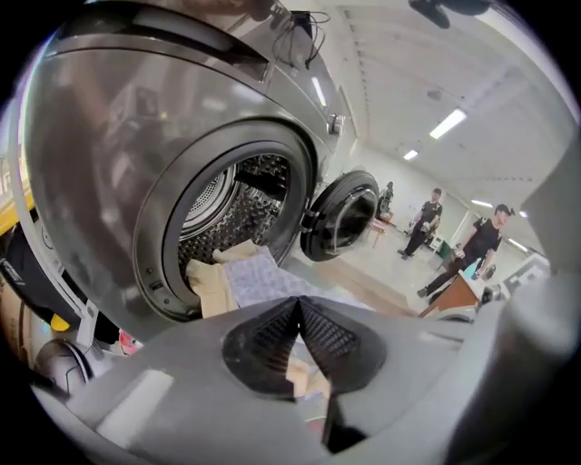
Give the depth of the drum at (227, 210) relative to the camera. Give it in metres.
0.649 metres.
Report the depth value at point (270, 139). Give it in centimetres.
16.9 centimetres.
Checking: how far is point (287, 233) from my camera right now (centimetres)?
48.4 centimetres.
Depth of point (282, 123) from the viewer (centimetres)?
16.3 centimetres.
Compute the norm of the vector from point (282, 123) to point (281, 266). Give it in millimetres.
482 millimetres.
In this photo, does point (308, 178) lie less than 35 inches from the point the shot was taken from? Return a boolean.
True
